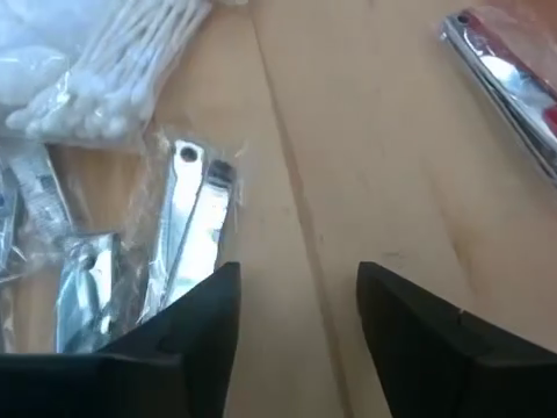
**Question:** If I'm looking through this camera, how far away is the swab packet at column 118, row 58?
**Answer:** 129 mm.

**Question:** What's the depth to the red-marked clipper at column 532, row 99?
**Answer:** 126 mm.

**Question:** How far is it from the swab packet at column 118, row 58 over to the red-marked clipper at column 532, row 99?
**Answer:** 141 mm.

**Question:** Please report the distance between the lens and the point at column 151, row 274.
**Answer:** 113 mm.

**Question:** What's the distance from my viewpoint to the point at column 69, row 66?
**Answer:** 126 mm.

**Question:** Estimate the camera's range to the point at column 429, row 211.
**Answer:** 120 mm.

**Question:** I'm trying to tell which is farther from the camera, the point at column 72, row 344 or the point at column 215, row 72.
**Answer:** The point at column 215, row 72.

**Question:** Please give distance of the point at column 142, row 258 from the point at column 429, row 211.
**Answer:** 92 mm.

